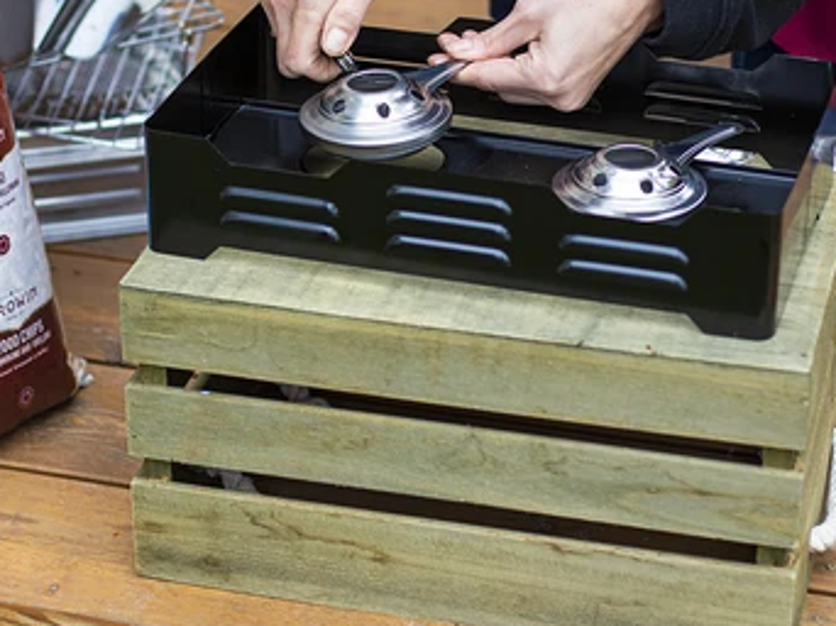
- Can the hand, opened 0.09 meters, get around the wooden plank near (495, 341)?
- yes
- Give me the longest visible dimension of the wooden plank near (495, 341).
- 0.41 meters
- I'd like the real length of the two-burner gas stove near (499, 182), please.
- 0.40 meters
- Report the depth value at the stainless steel burner cap near (641, 177).
- 1.72 meters
